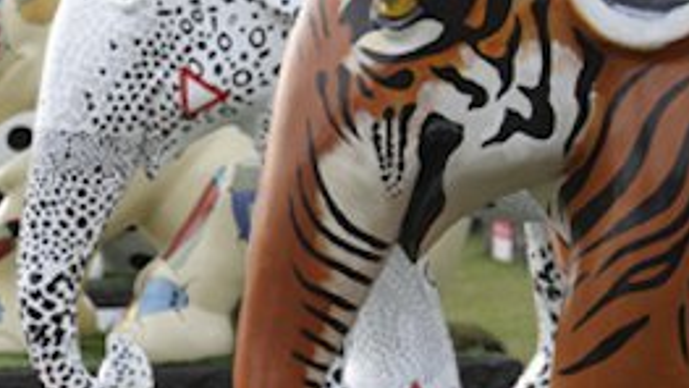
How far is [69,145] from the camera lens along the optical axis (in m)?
6.20

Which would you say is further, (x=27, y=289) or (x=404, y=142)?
(x=27, y=289)

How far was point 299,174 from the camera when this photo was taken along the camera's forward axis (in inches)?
185

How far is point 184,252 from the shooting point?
24.3ft

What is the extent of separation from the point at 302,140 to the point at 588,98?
15.0 inches

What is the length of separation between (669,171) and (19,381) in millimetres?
3135

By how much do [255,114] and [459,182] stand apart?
5.03 feet

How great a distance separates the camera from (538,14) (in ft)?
15.5

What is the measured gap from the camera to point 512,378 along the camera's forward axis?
25.8 ft

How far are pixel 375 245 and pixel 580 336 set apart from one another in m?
0.30

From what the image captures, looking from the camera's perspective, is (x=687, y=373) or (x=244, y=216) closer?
(x=687, y=373)

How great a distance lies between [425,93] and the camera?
4709 mm

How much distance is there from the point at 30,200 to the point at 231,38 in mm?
461

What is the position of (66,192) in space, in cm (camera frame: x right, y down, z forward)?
(-48, 0, 618)

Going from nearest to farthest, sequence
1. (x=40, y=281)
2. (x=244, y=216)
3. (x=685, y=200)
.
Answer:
(x=685, y=200), (x=40, y=281), (x=244, y=216)

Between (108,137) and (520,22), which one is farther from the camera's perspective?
(108,137)

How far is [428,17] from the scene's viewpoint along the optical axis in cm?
471

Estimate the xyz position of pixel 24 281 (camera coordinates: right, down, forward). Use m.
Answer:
(-0.55, 0.15, 6.12)

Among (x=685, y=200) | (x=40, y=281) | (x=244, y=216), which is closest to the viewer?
(x=685, y=200)

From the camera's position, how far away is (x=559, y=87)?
472 centimetres

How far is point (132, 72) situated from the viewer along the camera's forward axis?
6.16m

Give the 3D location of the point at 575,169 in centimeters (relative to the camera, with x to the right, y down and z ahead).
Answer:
(31, -3, 477)

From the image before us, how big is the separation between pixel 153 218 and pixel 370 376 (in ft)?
3.38
